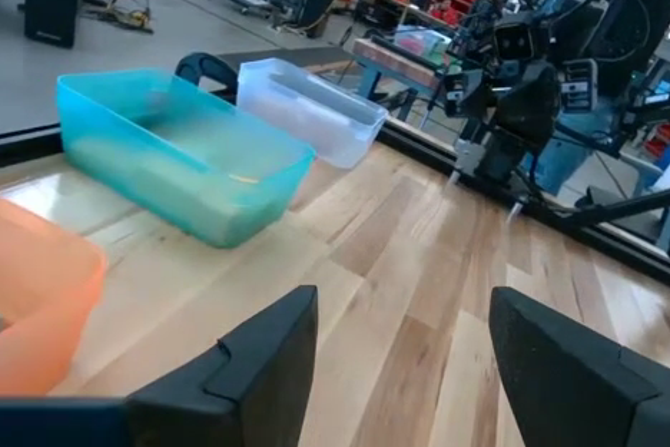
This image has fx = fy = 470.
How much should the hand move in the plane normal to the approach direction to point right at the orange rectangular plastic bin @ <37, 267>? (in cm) Shift 17.4 cm to the left and 3.9 cm down.
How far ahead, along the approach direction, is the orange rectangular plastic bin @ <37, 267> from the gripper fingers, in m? The orange rectangular plastic bin @ <37, 267>: 0.109 m.
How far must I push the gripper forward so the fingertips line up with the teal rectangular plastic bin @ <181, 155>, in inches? About 9.2 in.
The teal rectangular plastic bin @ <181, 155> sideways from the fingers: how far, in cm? About 14.6 cm to the left, I think.
